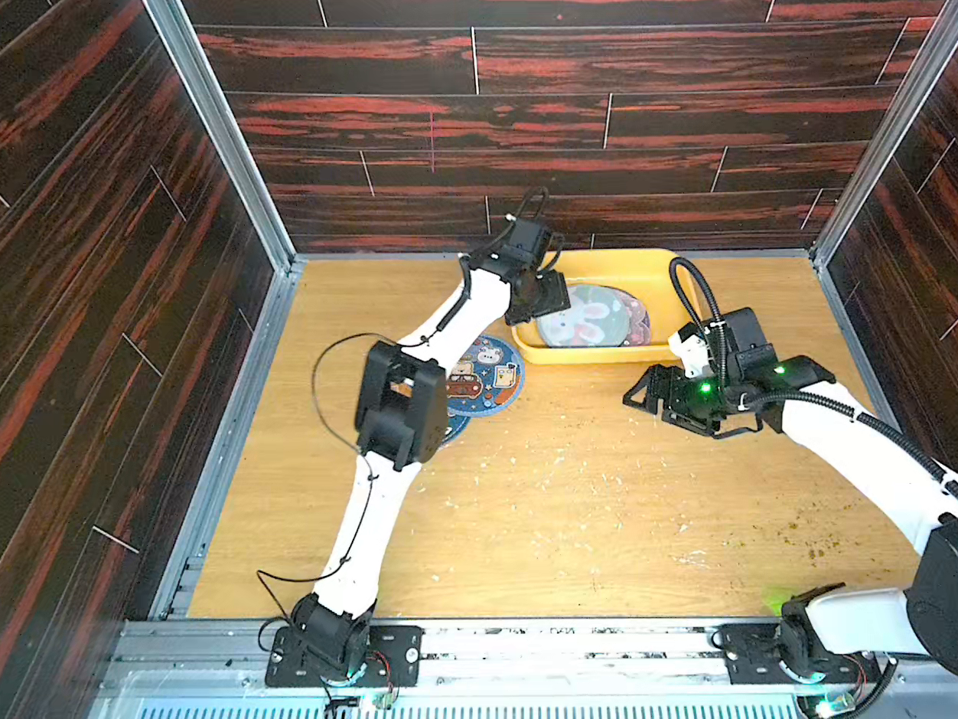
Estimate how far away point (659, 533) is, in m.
0.857
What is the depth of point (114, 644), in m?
0.753
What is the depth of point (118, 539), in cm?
76.3
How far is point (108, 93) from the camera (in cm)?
74.8
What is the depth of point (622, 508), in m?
0.877
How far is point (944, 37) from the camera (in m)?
0.864
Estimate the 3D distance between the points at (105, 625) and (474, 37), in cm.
97.2
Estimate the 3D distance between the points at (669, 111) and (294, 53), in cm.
62.2
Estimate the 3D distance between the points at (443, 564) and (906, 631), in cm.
57.5
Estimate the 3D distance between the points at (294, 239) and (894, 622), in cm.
118.9
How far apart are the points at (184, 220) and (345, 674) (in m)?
0.709
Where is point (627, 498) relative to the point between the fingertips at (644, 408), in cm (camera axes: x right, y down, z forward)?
-1.7, 14.9, 4.4
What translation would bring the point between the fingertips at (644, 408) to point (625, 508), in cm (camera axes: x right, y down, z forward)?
-2.2, 16.2, 3.6
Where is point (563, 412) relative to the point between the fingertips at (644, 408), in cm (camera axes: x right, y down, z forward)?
-11.2, 3.2, 14.4
